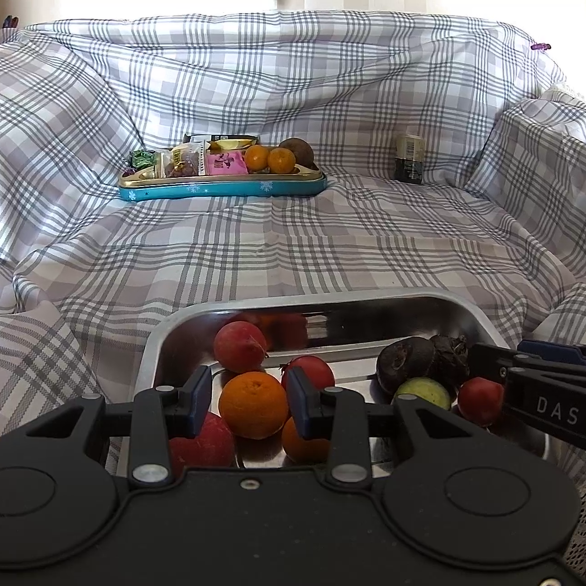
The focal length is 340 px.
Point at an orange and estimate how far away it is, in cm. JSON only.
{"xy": [253, 405], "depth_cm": 17.6}
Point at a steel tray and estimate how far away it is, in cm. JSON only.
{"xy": [158, 344], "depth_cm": 21.7}
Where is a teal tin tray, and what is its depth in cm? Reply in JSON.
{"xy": [221, 190], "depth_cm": 43.2}
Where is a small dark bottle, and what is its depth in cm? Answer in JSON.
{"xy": [410, 159], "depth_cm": 52.9}
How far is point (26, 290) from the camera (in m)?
0.21
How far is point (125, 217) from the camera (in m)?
0.37
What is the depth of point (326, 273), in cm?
29.5
